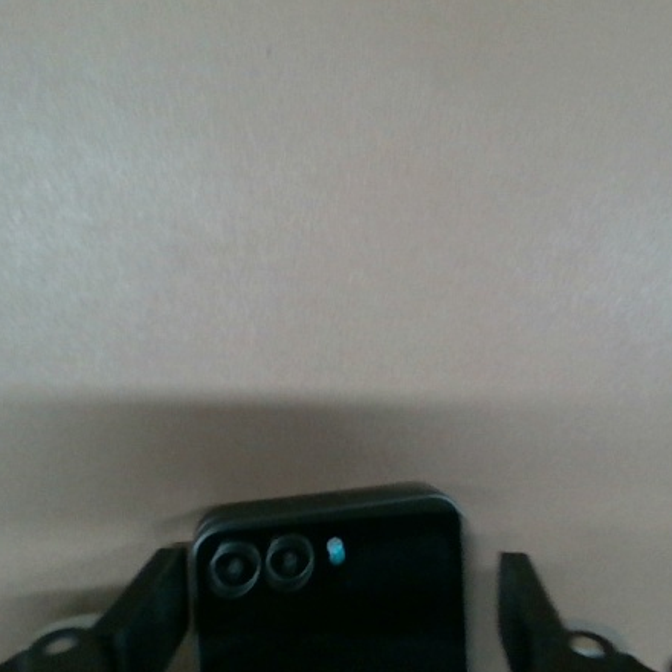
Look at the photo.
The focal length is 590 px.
**Question:** how far is the hand from the phone at (330, 593) at the finger tips
Report lengths in mm. Return JSON.
**Answer:** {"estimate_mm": 25}

